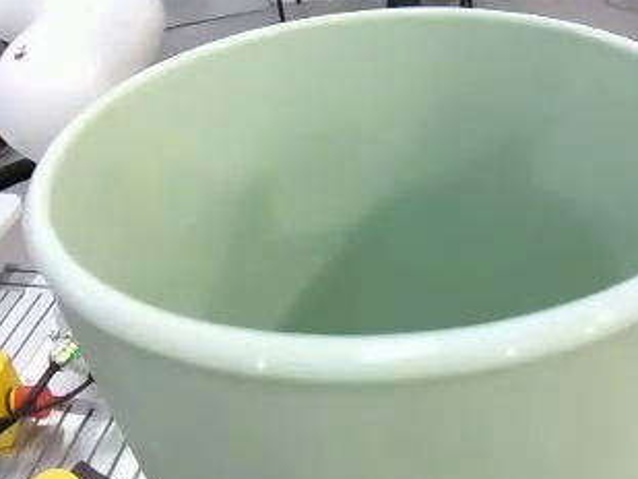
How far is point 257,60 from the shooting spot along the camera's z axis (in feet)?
0.384

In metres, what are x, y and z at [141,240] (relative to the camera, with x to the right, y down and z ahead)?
(-0.026, 0.000, 0.107)

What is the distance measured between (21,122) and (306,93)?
50.8 cm

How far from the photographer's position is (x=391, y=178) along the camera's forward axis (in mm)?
128

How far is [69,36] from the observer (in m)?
0.583

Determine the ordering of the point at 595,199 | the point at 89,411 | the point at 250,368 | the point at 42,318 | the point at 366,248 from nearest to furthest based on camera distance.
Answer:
the point at 250,368, the point at 595,199, the point at 366,248, the point at 89,411, the point at 42,318

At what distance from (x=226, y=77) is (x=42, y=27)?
1.743 ft

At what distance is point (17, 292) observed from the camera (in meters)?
0.971

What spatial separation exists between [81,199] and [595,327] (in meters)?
0.066

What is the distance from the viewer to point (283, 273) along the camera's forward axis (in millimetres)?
133

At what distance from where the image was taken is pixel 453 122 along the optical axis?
0.122m

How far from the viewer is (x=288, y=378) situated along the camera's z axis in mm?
61

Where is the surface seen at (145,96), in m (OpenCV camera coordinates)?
(-0.025, -0.021, 0.106)

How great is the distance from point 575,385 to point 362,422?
0.019 metres

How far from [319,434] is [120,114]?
0.059 meters

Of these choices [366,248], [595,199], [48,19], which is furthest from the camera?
[48,19]

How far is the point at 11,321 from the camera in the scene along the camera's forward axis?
3.016 ft

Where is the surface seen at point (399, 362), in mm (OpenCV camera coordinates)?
(6, 10, 60)

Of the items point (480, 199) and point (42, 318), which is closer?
point (480, 199)

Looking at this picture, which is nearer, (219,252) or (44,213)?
(44,213)

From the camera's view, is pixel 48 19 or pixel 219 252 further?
pixel 48 19

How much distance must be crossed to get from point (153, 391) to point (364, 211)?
7.0 cm

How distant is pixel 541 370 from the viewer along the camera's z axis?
60 millimetres
